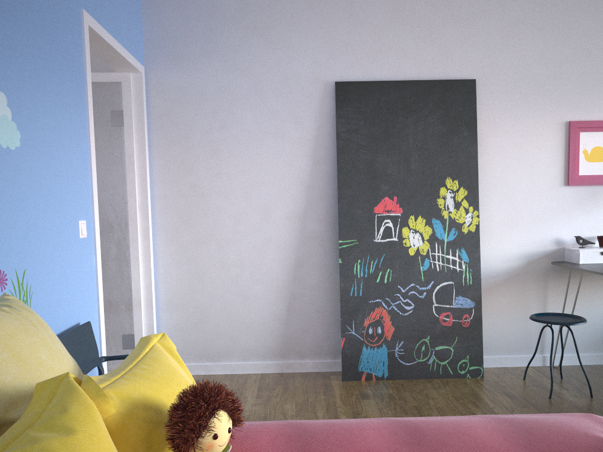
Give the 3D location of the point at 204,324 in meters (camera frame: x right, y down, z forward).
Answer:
(-0.69, 0.69, 3.68)

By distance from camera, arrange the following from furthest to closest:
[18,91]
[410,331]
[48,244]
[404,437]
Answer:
1. [410,331]
2. [48,244]
3. [18,91]
4. [404,437]

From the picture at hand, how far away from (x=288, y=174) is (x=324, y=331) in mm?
1131

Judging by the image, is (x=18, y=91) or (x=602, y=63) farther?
(x=602, y=63)

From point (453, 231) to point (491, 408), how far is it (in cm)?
117

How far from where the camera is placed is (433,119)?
3.60m

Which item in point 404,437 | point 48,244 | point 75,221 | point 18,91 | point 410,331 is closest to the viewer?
point 404,437

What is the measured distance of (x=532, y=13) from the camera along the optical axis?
12.0 feet

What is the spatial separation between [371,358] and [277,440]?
2022mm

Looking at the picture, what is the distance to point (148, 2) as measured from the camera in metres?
3.61

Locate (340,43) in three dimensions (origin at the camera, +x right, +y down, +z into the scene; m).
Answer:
(0.27, -1.24, 3.64)

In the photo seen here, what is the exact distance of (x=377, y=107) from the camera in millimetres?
3605

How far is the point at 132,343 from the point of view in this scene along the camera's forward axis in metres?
3.56

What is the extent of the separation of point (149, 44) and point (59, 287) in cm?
205

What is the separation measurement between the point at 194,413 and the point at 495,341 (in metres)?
3.11

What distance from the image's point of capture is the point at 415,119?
3603 mm

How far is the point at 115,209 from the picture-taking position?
3.53m

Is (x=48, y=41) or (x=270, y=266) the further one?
(x=270, y=266)

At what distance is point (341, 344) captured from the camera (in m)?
3.50

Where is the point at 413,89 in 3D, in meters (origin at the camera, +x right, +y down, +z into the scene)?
(0.76, -0.92, 3.62)

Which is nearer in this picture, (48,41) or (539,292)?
(48,41)

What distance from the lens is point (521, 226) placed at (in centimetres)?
370

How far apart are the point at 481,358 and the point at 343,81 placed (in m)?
2.10
